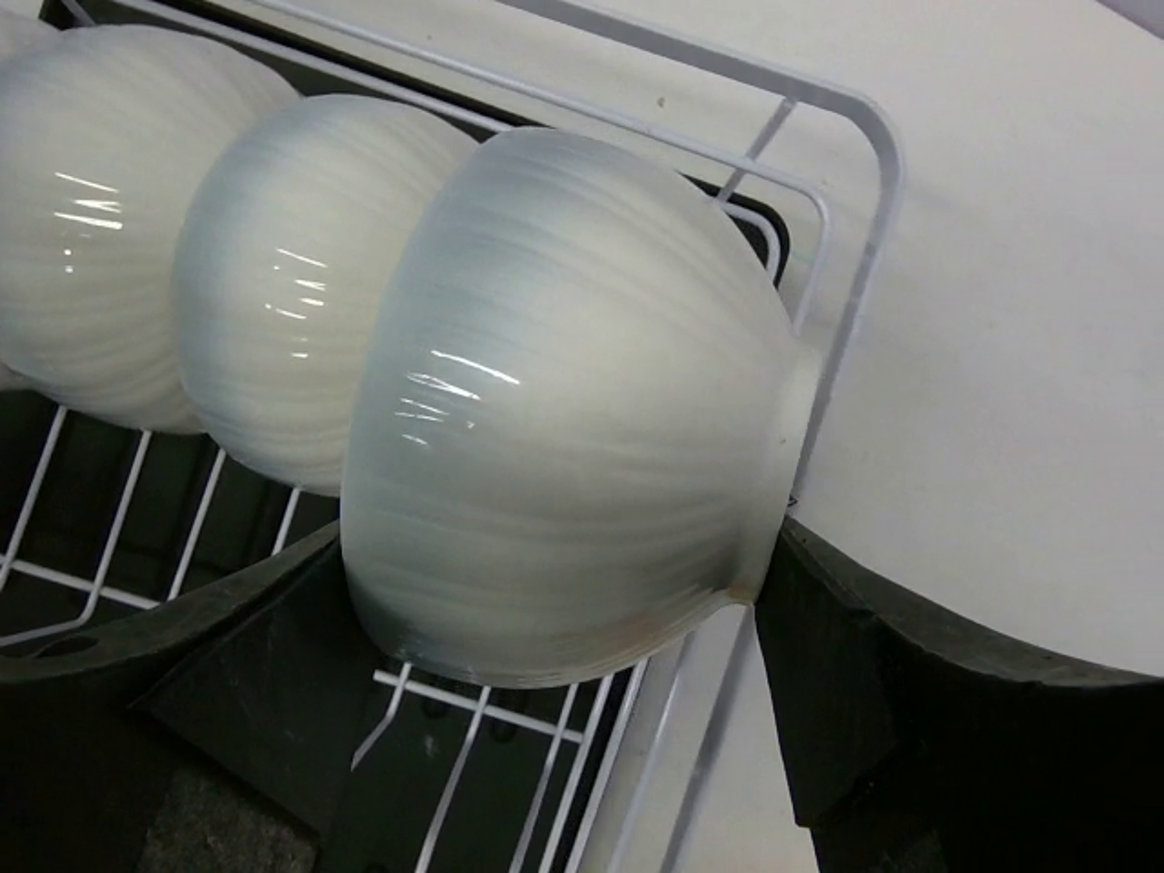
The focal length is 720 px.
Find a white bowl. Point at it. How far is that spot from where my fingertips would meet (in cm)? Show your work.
Where the fingertips would meet: at (570, 522), depth ~ 14.9 cm
White bowl: at (301, 219), depth ~ 16.5 cm
Forward = object depth - fingertip depth = 16.5 - 14.9 = 1.6 cm
Right of the fingertips ~ -6.3 cm
Down from the fingertips ~ -6.8 cm
Total distance = sqrt(forward**2 + right**2 + down**2) = sqrt(1.6**2 + (-6.3)**2 + (-6.8)**2) = 9.4 cm
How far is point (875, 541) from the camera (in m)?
0.333
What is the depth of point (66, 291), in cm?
17.2
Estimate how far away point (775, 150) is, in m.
0.330
